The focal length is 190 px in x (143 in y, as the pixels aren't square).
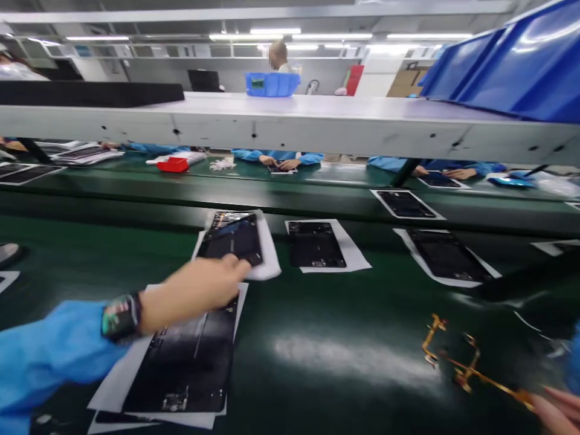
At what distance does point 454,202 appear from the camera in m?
0.91

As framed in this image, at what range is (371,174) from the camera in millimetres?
1206

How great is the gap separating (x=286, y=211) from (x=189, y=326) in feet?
1.74

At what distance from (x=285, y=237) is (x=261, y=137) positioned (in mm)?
439

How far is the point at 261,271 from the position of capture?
278 millimetres

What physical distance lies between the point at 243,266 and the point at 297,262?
11.48 inches

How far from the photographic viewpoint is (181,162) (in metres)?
0.94

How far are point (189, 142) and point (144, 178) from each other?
85.4 centimetres

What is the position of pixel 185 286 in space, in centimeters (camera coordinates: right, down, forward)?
(-12.0, 10.6, 19.9)

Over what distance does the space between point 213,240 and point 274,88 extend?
0.57 m

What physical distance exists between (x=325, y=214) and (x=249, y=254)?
0.47 metres

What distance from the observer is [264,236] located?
0.38 m

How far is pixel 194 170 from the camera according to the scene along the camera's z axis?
993 mm

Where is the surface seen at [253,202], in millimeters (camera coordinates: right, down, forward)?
(-151, -78, 756)

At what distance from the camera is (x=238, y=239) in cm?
39.6

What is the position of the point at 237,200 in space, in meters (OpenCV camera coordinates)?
(-0.222, -0.091, 0.766)

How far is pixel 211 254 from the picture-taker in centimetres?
37.1

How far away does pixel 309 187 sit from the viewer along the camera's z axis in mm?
891
